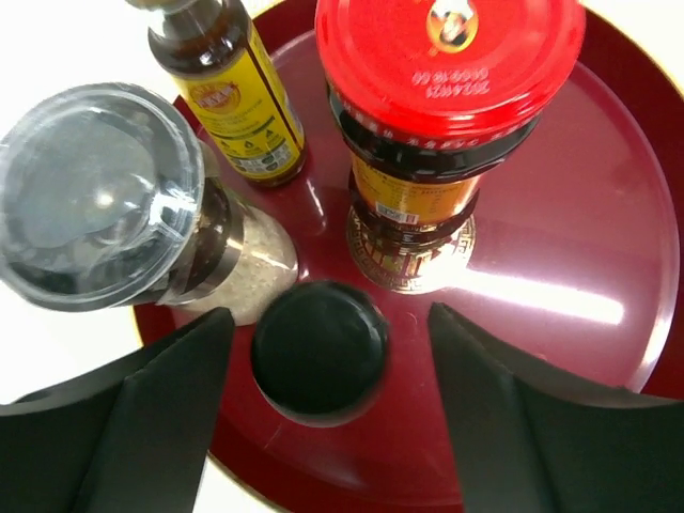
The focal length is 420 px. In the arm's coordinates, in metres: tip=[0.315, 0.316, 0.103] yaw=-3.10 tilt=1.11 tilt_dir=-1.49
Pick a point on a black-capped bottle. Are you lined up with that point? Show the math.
Black-capped bottle: at (319, 358)
Where the gripper would land if lowered vertically: (329, 314)
Gap right in the image ≈ 0.002 m
Gap up in the image ≈ -0.015 m
Image right, in the arm's axes = (cos(yaw), sin(yaw)) = (cos(-3.10), sin(-3.10)) = (-0.999, -0.042)
Image up, in the arm's axes = (-sin(yaw), cos(yaw)) = (0.042, -0.999)
Move = gap right × image right + gap up × image up = 0.002 × (-0.999, -0.042) + (-0.015) × (0.042, -0.999) = (-0.003, 0.015) m
New position = tip + move = (0.315, 0.316) + (-0.003, 0.015) = (0.312, 0.331) m
Length of the move = √((-0.003)² + 0.015²) = 0.015 m
Lined up (within 0.02 m)? 0.015 < 0.02, so yes
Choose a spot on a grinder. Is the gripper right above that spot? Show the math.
Grinder: at (102, 192)
Where the gripper would land if lowered vertically: (329, 314)
Gap right in the image ≈ -0.048 m
Gap up in the image ≈ 0.025 m
Image right, in the arm's axes = (cos(yaw), sin(yaw)) = (cos(-3.10), sin(-3.10)) = (-0.999, -0.042)
Image up, in the arm's axes = (-sin(yaw), cos(yaw)) = (0.042, -0.999)
Move = gap right × image right + gap up × image up = -0.048 × (-0.999, -0.042) + 0.025 × (0.042, -0.999) = (0.049, -0.023) m
New position = tip + move = (0.315, 0.316) + (0.049, -0.023) = (0.364, 0.293) m
Length of the move = √(0.049² + (-0.023)²) = 0.054 m
Lined up (within 0.02 m)? 0.054 ≥ 0.02, so no
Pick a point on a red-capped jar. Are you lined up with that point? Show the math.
Red-capped jar: at (449, 64)
Where the gripper would land if lowered vertically: (329, 314)
Gap right in the image ≈ 0.038 m
Gap up in the image ≈ 0.052 m
Image right, in the arm's axes = (cos(yaw), sin(yaw)) = (cos(-3.10), sin(-3.10)) = (-0.999, -0.042)
Image up, in the arm's axes = (-sin(yaw), cos(yaw)) = (0.042, -0.999)
Move = gap right × image right + gap up × image up = 0.038 × (-0.999, -0.042) + 0.052 × (0.042, -0.999) = (-0.036, -0.054) m
New position = tip + move = (0.315, 0.316) + (-0.036, -0.054) = (0.279, 0.262) m
Length of the move = √((-0.036)² + (-0.054)²) = 0.065 m
Lined up (within 0.02 m)? 0.065 ≥ 0.02, so no
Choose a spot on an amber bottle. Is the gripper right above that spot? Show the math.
Amber bottle: at (230, 96)
Where the gripper would land if lowered vertically: (329, 314)
Gap right in the image ≈ -0.034 m
Gap up in the image ≈ 0.080 m
Image right, in the arm's axes = (cos(yaw), sin(yaw)) = (cos(-3.10), sin(-3.10)) = (-0.999, -0.042)
Image up, in the arm's axes = (-sin(yaw), cos(yaw)) = (0.042, -0.999)
Move = gap right × image right + gap up × image up = -0.034 × (-0.999, -0.042) + 0.080 × (0.042, -0.999) = (0.037, -0.078) m
New position = tip + move = (0.315, 0.316) + (0.037, -0.078) = (0.352, 0.238) m
Length of the move = √(0.037² + (-0.078)²) = 0.086 m
Lined up (within 0.02 m)? 0.086 ≥ 0.02, so no
